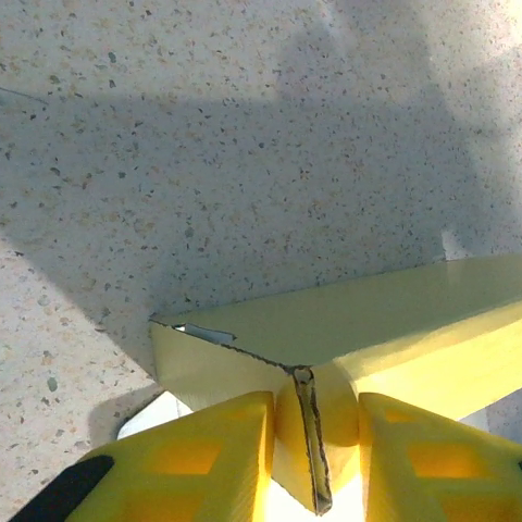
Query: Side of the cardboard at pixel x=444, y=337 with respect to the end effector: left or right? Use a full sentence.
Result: Relative to the end effector, the cardboard at pixel x=444, y=337 falls on the right.
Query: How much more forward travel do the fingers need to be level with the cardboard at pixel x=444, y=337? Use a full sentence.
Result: Only counting the approach direction, the cardboard at pixel x=444, y=337 is forward of the fingertip plane by 2.2 cm.
